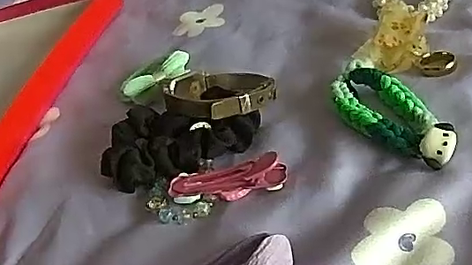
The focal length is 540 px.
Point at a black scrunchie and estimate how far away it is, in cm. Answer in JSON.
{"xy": [163, 146], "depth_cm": 28.1}
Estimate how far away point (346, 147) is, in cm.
27.5
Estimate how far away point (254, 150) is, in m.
0.291
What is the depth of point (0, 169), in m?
0.314
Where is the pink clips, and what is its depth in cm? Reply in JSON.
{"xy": [228, 179], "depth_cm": 26.3}
